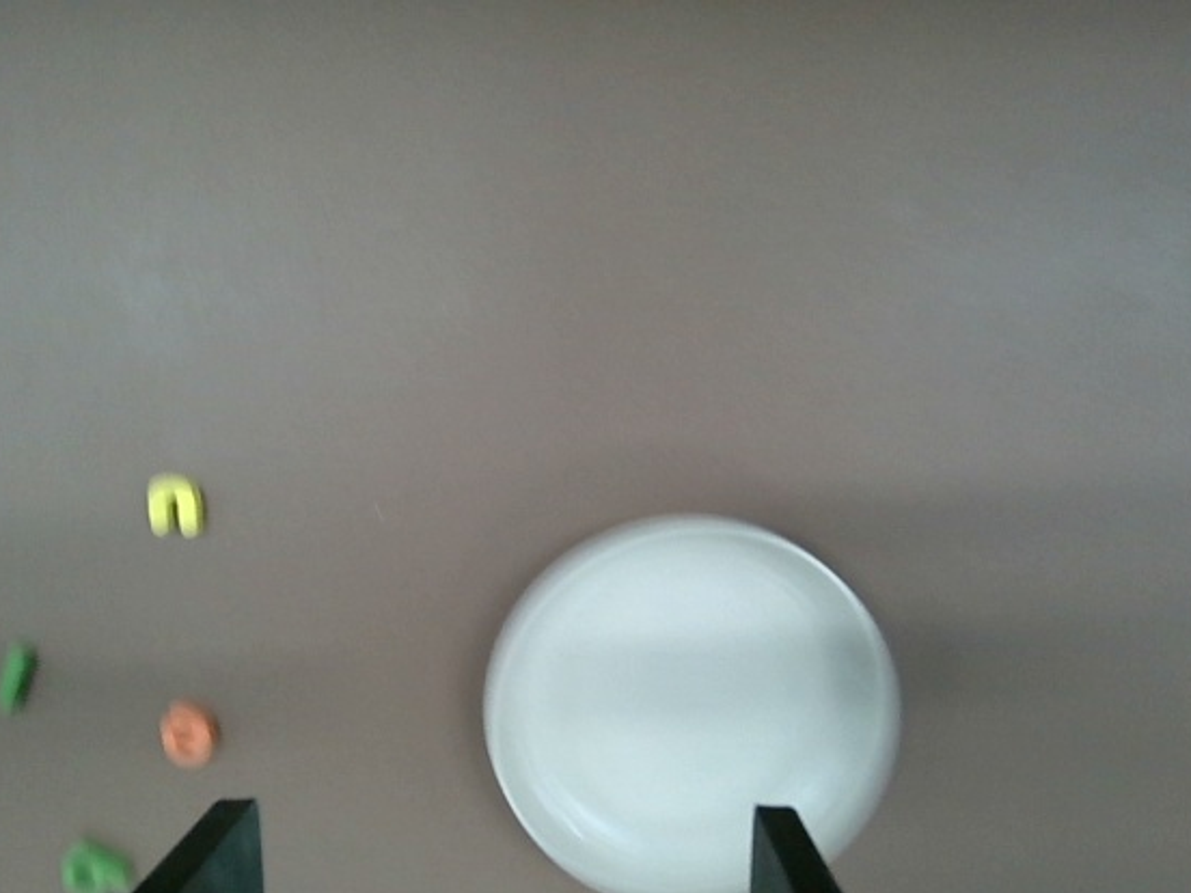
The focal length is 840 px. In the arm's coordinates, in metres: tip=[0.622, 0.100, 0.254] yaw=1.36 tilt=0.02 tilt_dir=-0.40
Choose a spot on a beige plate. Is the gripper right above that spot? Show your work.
Beige plate: at (693, 702)
Going straight down, the gripper lands at: (543, 572)
Gap right in the picture ≈ 0.076 m
Gap up in the picture ≈ -0.068 m
Picture right, in the arm's axes = (cos(yaw), sin(yaw)) = (cos(1.36), sin(1.36)) = (0.209, 0.978)
Picture up, in the arm's axes = (-sin(yaw), cos(yaw)) = (-0.978, 0.209)
Move = gap right * picture right + gap up * picture up = 0.076 * (0.209, 0.978) + (-0.068) * (-0.978, 0.209) = (0.082, 0.060) m
New position = tip + move = (0.622, 0.100) + (0.082, 0.060) = (0.704, 0.160) m
Length of the move = sqrt(0.082^2 + 0.060^2) = 0.102 m
Lined up (within 0.02 m)? 0.102 >= 0.02, so no
